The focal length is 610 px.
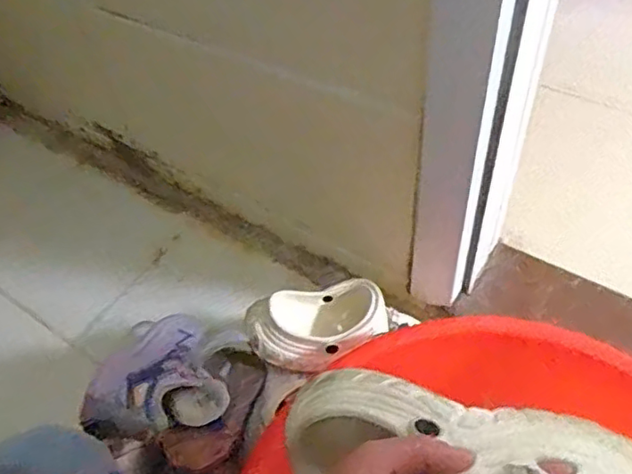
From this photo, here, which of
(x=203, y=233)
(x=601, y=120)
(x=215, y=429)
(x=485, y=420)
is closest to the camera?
(x=485, y=420)

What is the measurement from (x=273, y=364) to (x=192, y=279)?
0.34 m

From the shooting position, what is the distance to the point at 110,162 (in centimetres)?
118.4

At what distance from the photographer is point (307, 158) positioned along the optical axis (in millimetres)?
1050

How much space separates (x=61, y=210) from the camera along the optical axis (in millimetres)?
1177

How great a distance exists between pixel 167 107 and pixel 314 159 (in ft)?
1.38

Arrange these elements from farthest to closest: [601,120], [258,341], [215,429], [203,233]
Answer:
[203,233] → [601,120] → [258,341] → [215,429]

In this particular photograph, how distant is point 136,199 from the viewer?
3.767 feet

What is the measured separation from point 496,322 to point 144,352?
0.40 m

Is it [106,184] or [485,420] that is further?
[106,184]

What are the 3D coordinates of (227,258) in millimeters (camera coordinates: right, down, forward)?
(-154, 38, 1060)

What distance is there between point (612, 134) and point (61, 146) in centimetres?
101.3

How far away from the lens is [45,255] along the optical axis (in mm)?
1148

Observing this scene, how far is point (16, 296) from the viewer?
1.13 m

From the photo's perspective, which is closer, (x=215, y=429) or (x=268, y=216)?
(x=215, y=429)

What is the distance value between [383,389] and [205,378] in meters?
0.32

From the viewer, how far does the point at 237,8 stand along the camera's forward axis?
3.030ft

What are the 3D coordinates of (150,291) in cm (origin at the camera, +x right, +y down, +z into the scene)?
(-27.8, 9.2, 101.7)

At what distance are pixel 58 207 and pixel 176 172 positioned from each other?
252mm

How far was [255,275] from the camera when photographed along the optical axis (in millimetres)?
1005

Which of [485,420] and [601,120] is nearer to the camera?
[485,420]

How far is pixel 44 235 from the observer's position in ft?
3.82

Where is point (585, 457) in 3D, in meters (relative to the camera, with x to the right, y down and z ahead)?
(0.159, 0.131, 0.362)
